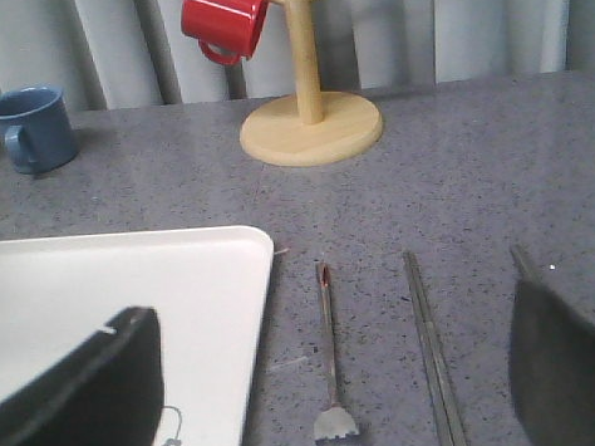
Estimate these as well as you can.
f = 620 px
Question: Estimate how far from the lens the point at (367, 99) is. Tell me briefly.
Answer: I'd say 26.9 in.

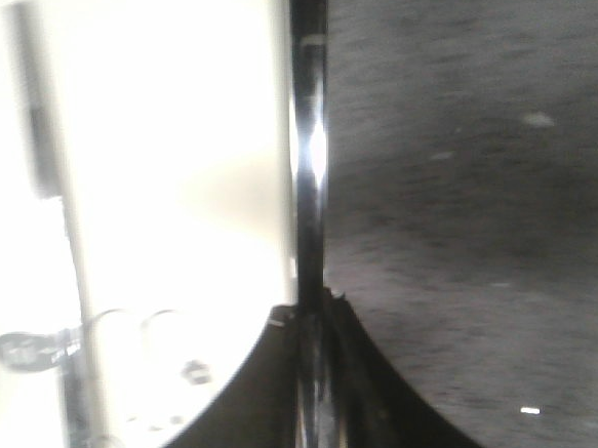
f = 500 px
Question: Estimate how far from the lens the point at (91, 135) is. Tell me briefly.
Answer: I'd say 7.8 in.

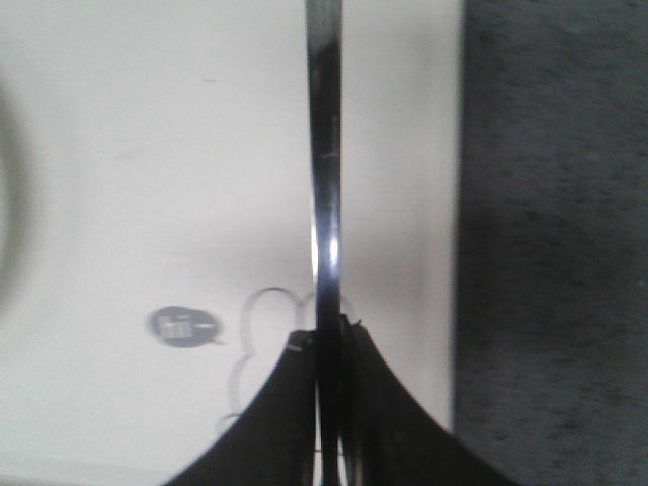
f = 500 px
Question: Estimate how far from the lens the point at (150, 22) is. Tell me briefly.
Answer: I'd say 8.3 in.

